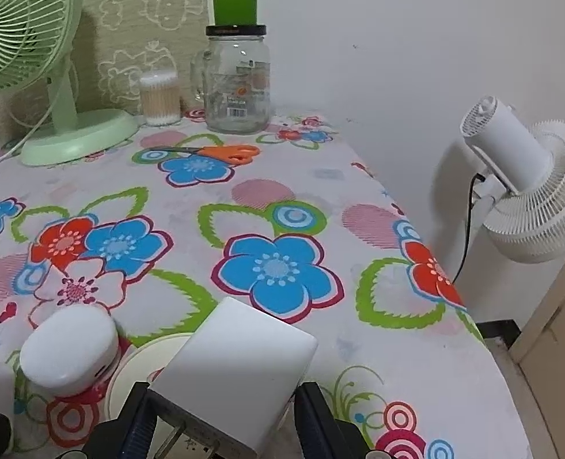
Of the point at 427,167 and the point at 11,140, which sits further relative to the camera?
the point at 427,167

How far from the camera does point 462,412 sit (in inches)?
5.88

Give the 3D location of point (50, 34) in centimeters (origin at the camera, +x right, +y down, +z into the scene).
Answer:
(-22.0, -21.9, 26.9)

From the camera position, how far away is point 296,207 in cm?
29.4

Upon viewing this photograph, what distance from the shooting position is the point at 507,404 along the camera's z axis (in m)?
0.154

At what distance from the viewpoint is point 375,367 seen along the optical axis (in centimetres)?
17.0

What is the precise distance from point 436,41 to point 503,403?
597 millimetres

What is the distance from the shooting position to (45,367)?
13.0 centimetres

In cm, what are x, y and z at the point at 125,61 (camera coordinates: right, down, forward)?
(-22.9, -27.8, 47.8)

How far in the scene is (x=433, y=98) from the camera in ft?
1.953

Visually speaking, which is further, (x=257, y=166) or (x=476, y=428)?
(x=257, y=166)

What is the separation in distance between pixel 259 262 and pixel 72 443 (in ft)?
0.507

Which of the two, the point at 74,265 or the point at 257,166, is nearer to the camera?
the point at 74,265

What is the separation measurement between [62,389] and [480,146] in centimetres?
60.2

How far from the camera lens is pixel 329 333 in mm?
186

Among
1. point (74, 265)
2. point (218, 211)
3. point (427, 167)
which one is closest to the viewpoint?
point (74, 265)

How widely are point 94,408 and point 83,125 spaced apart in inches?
16.29

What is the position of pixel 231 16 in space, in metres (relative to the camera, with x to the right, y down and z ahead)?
(-0.047, -0.255, 0.362)

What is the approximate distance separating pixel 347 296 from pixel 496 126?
43.4 cm

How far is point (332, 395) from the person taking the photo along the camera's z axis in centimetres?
15.4

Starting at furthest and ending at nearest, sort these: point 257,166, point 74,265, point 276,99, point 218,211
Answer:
1. point 276,99
2. point 257,166
3. point 218,211
4. point 74,265

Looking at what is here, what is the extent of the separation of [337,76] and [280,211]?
37.9 cm

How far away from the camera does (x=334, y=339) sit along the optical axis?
18.3 centimetres
